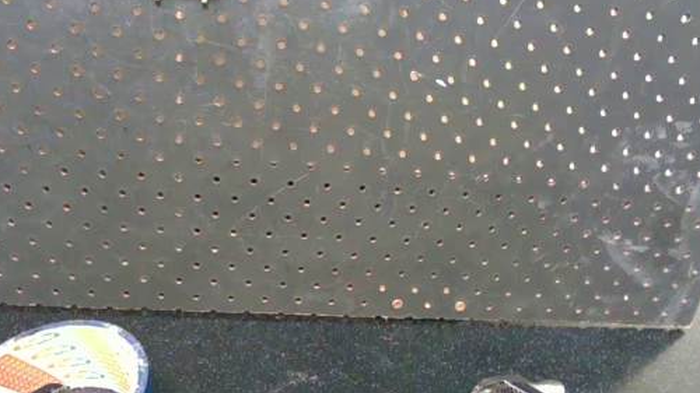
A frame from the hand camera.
Input: For 'the gripper does not have the tape roll at (83, 354) on its ___ side' to be accurate in the camera view, which word goes in the blank, left or right?
Output: right
Input: Seen from the wrist camera, if the tape roll at (83, 354) were carried over to a box held by the gripper, which way would the tape roll at (83, 354) move, right or left?
Output: right
